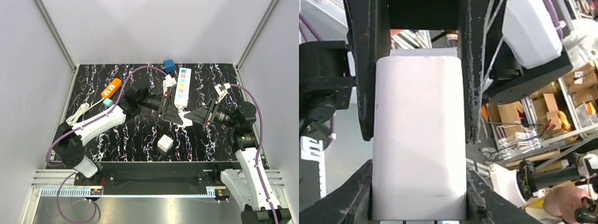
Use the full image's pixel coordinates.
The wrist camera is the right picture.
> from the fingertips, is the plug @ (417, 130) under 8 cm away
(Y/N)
Y.
